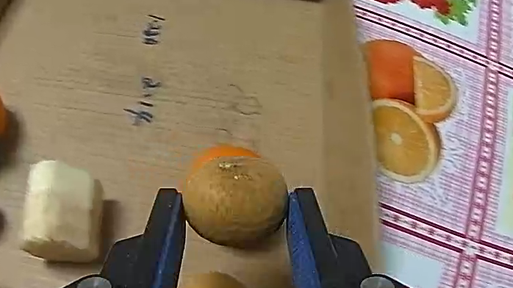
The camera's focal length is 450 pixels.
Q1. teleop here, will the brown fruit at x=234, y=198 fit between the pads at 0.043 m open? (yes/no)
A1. yes

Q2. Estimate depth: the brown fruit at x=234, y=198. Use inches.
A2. Roughly 4.5 in from the viewpoint.

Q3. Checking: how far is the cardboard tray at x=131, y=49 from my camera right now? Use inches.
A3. Looks like 9.3 in.

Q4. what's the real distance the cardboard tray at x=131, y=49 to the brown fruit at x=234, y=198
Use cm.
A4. Around 14.2 cm, point to point.

